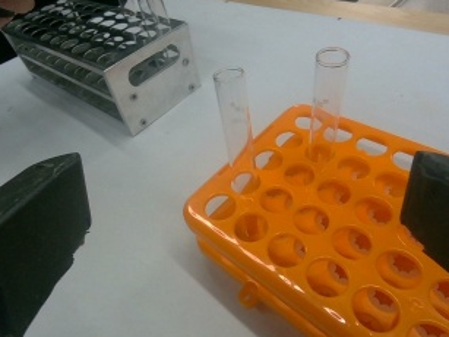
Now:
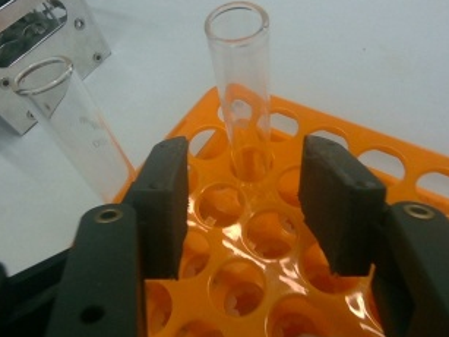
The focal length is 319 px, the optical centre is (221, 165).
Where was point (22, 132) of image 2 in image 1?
[134, 134]
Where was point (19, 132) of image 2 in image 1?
[132, 134]
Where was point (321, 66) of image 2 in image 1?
[366, 105]
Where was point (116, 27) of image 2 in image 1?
[204, 67]
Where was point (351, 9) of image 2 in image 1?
[392, 66]
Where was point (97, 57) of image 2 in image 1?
[191, 87]
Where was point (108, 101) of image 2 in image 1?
[199, 118]
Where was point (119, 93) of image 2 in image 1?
[207, 113]
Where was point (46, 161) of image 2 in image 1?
[152, 155]
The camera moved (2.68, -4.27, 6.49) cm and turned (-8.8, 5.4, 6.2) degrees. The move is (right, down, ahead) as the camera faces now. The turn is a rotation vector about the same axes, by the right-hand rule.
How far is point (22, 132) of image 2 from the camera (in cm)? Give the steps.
Same point in image 1: (134, 134)
Lens distortion: small
Corrected for the turn = (134, 134) rotated by (8.8, -5.4, -6.2) degrees = (92, 94)
Disparity in x = 92 - 22 = 70 px
Pixels from centre = 92 - 221 = -129 px
Depth = (focal length * move right - pixels from centre * move ahead) / disparity = (319 * 2.68 - (-129) * 6.49) / 70 = (854.92 - (-837.21)) / 70 = 1692.13 / 70 = 24.2 cm
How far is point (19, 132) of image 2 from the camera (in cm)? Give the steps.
Same point in image 1: (132, 134)
Lens distortion: small
Corrected for the turn = (132, 134) rotated by (8.8, -5.4, -6.2) degrees = (90, 94)
Disparity in x = 90 - 19 = 71 px
Pixels from centre = 90 - 221 = -131 px
Depth = (focal length * move right - pixels from centre * move ahead) / disparity = (319 * 2.68 - (-131) * 6.49) / 71 = (854.92 - (-850.19)) / 71 = 1705.11 / 71 = 24.0 cm
